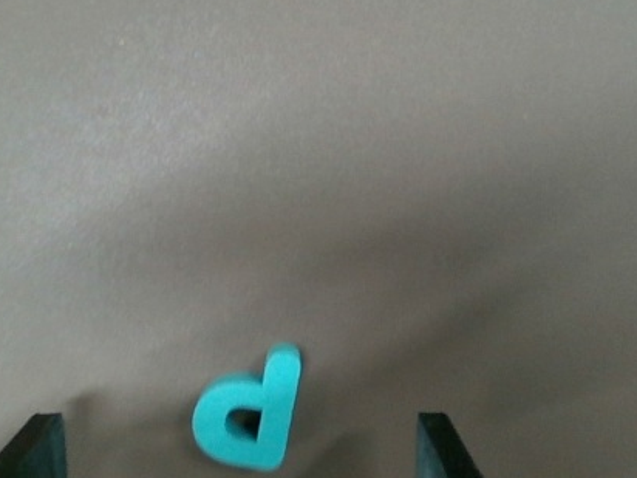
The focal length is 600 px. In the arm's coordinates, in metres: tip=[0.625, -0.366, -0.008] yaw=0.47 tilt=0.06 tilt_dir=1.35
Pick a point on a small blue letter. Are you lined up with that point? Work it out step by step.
Small blue letter: pixel (221, 437)
Spot straight below the gripper: (242, 426)
Gap right in the image ≈ -0.005 m
Gap up in the image ≈ 0.001 m
Image right, in the arm's axes = (cos(yaw), sin(yaw)) = (cos(0.47), sin(0.47)) = (0.892, 0.453)
Image up, in the arm's axes = (-sin(yaw), cos(yaw)) = (-0.453, 0.892)
Move = gap right * image right + gap up * image up = -0.005 * (0.892, 0.453) + 0.001 * (-0.453, 0.892) = (-0.005, -0.001) m
Goal = tip + move = (0.625, -0.366) + (-0.005, -0.001) = (0.620, -0.367) m
Length of the move = sqrt((-0.005)^2 + (-0.001)^2) = 0.005 m
Lined up (within 0.02 m)? 0.005 < 0.02, so yes
